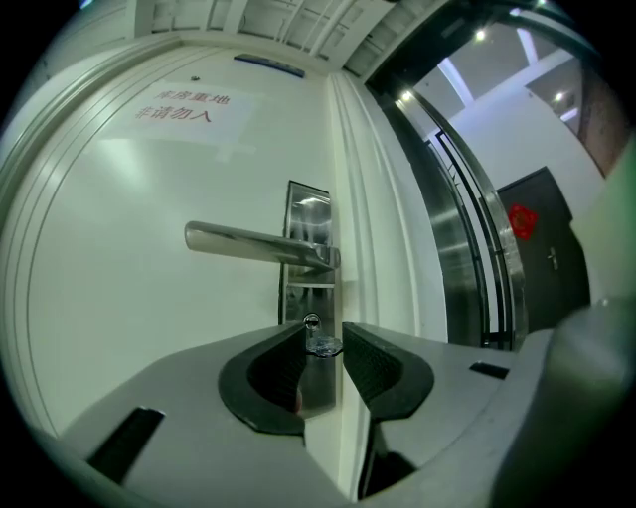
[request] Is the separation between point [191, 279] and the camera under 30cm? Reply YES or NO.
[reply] YES.
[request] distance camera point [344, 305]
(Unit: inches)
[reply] About 7.3in.
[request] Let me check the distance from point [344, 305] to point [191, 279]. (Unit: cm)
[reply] About 17.7cm.
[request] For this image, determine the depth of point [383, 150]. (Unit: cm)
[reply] About 27.9cm.
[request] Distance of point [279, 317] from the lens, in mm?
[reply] About 151mm.
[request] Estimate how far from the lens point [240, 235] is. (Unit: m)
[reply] About 0.099m.
